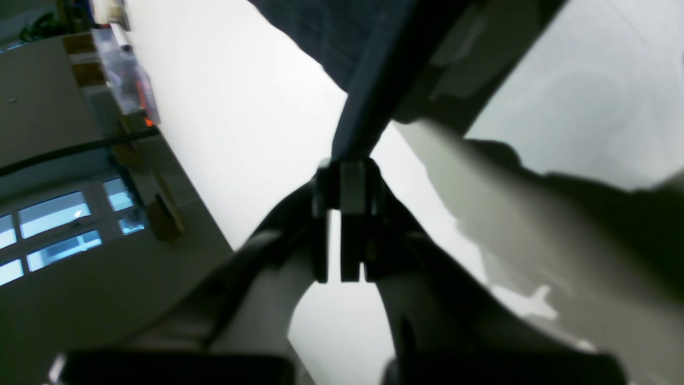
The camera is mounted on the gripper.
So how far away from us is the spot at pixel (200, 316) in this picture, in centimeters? Maybe 5.5 centimeters.
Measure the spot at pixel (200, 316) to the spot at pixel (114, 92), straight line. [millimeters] Roughly 770 millimeters in a straight line.
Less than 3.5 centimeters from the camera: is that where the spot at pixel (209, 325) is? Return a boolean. False
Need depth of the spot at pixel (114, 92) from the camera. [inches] 24.2 inches from the camera.
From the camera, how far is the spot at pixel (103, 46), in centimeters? It's about 58.5 centimeters away.
